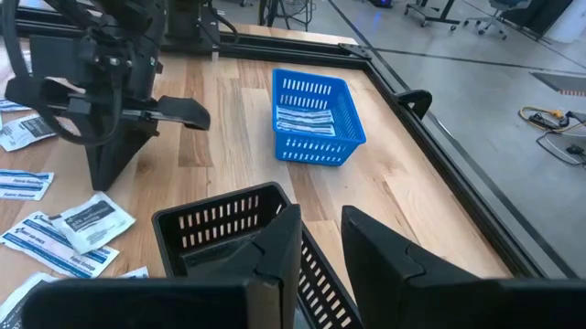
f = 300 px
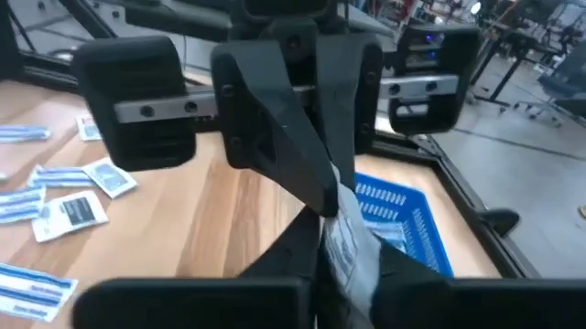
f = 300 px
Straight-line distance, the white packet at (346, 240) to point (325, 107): 4.8cm.
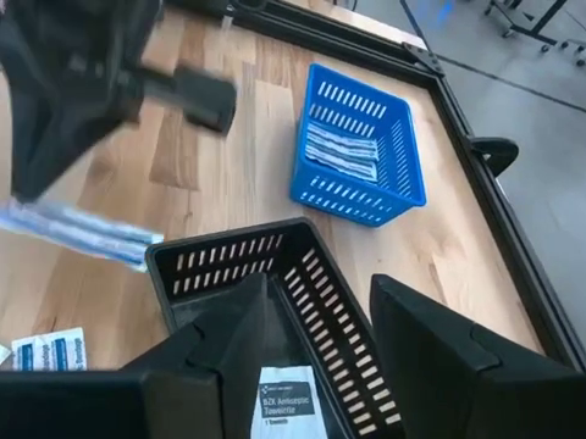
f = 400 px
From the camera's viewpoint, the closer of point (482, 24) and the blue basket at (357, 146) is the blue basket at (357, 146).
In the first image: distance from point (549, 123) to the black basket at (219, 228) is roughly 366.1cm
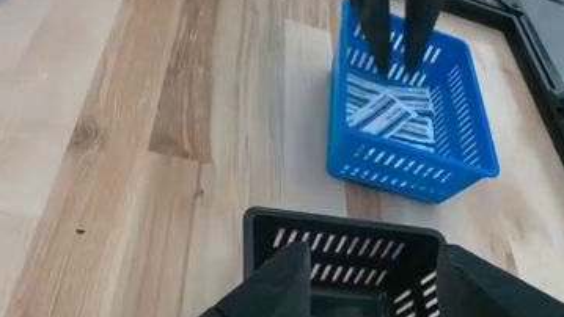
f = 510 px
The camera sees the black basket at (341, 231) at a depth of 26.2cm.
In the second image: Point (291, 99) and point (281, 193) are 30.5cm apart.
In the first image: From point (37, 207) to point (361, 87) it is 51.8cm.
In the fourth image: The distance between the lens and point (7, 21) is 35.7cm.
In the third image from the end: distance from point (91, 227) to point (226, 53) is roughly 26.7cm
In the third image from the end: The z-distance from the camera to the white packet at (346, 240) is 7.7cm.
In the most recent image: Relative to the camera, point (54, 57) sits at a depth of 34.9cm.
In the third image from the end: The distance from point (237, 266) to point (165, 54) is 22.6cm.
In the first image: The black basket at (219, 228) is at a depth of 27.4cm.
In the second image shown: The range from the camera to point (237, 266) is 30.2cm.
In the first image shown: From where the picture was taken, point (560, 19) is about 453.9cm away.
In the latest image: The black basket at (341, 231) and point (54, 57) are 22.4cm apart.
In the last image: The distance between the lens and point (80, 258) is 26.5cm.
